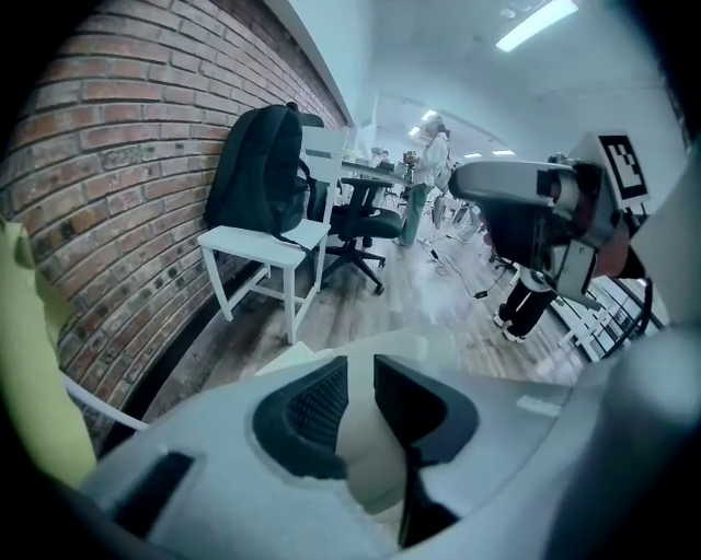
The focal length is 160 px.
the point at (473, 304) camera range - 124 cm
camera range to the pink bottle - not in view
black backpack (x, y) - (263, 164)
